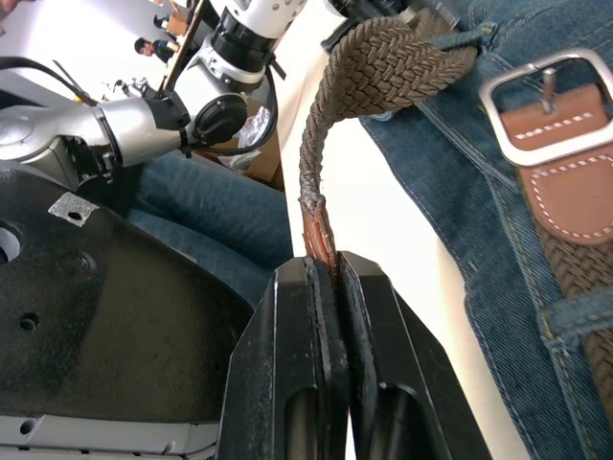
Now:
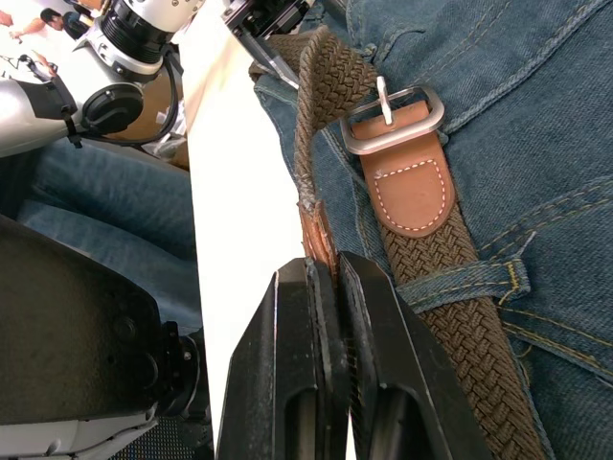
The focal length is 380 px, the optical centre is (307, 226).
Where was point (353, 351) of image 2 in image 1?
on the gripper
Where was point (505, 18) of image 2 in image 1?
out of view
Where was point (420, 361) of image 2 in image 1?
on the gripper
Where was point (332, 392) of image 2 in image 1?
on the gripper
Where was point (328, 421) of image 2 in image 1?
on the gripper
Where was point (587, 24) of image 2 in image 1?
out of view
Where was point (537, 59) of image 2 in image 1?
out of view
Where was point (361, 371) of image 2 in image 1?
on the gripper
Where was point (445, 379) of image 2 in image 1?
on the gripper
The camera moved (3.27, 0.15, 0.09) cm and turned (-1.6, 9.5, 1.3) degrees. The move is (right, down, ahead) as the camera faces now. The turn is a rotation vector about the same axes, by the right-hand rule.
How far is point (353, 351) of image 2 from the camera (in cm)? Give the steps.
In image 1: it moves with the camera, so can't triangulate
Estimated depth ~ 6.8 cm
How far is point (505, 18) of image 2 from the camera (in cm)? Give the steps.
In image 1: out of view, so can't triangulate
Estimated depth ~ 16.7 cm
